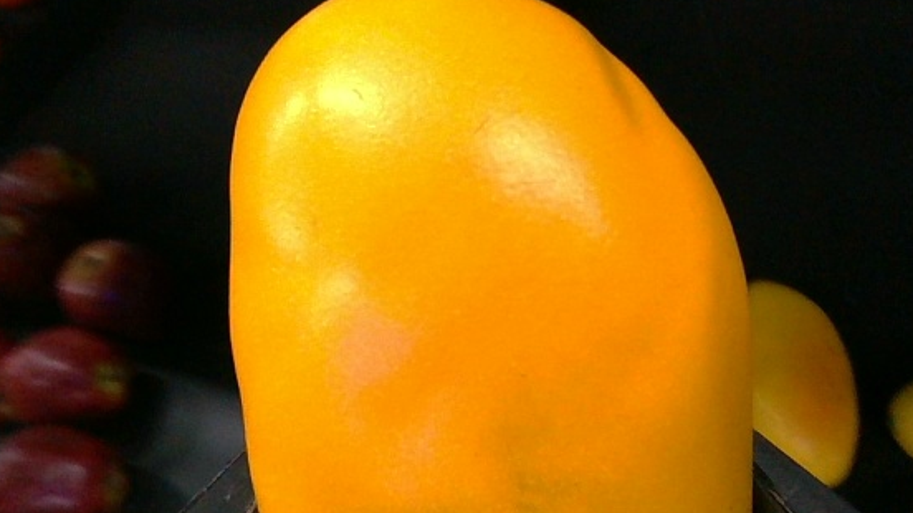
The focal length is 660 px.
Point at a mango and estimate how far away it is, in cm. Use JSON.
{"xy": [488, 349], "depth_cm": 6.2}
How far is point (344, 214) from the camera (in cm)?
6.4
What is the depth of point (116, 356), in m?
0.476
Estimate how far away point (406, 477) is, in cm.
6.2
